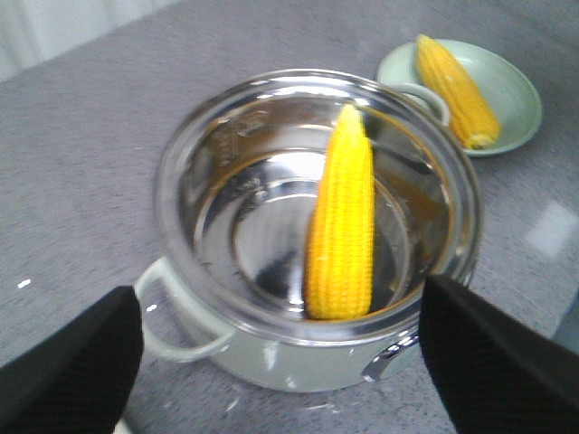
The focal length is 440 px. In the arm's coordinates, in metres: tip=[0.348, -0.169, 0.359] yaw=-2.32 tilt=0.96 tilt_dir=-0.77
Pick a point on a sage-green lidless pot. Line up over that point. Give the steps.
Sage-green lidless pot: pixel (242, 165)
Going straight down, the gripper lands at: (262, 427)
Offset right in the picture: about -0.024 m
Offset up in the picture: about 0.214 m
Picture right, in the arm's axes = (cos(yaw), sin(yaw)) = (cos(-2.32), sin(-2.32)) = (-0.681, -0.732)
Picture up, in the arm's axes = (-sin(yaw), cos(yaw)) = (0.732, -0.681)
Move = offset right * picture right + offset up * picture up = -0.024 * (-0.681, -0.732) + 0.214 * (0.732, -0.681) = (0.173, -0.128) m
New position = tip + move = (0.348, -0.169) + (0.173, -0.128) = (0.521, -0.297) m
Distance to move = sqrt(0.173^2 + (-0.128)^2) = 0.215 m
Lined up already (within 0.02 m)? 0.215 >= 0.02, so no
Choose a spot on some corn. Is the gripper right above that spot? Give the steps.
Corn: pixel (475, 126)
Going straight down, the gripper lands at: (262, 427)
Offset right in the picture: about 0.226 m
Offset up in the picture: about 0.293 m
Picture right, in the arm's axes = (cos(yaw), sin(yaw)) = (cos(-2.32), sin(-2.32)) = (-0.681, -0.732)
Picture up, in the arm's axes = (-sin(yaw), cos(yaw)) = (0.732, -0.681)
Move = offset right * picture right + offset up * picture up = 0.226 * (-0.681, -0.732) + 0.293 * (0.732, -0.681) = (0.061, -0.365) m
New position = tip + move = (0.348, -0.169) + (0.061, -0.365) = (0.409, -0.534) m
Distance to move = sqrt(0.061^2 + (-0.365)^2) = 0.370 m
Lined up (within 0.02 m)? 0.370 >= 0.02, so no
